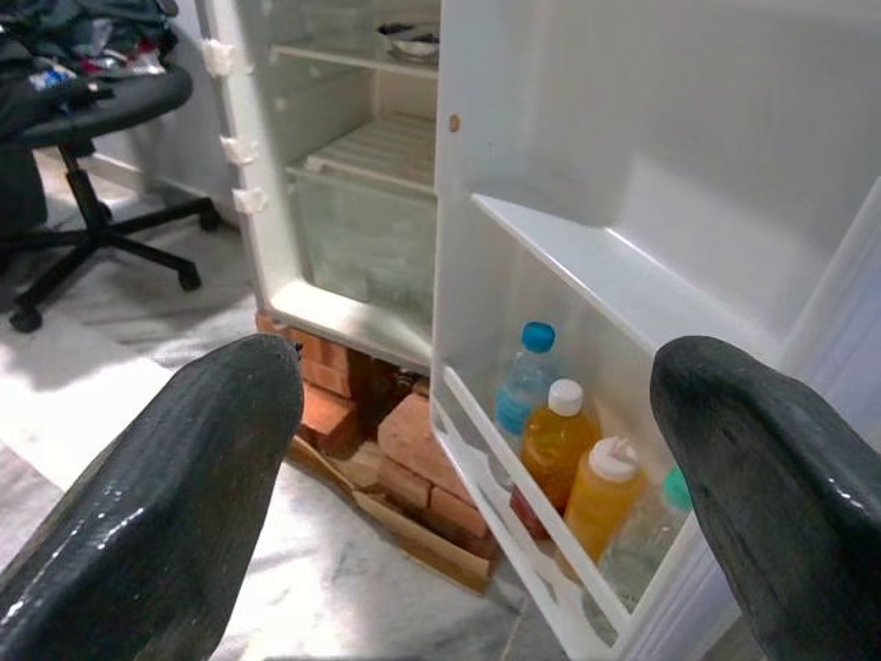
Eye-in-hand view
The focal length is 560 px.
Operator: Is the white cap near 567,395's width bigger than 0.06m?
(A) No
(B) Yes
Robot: A
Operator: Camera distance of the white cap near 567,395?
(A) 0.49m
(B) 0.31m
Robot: A
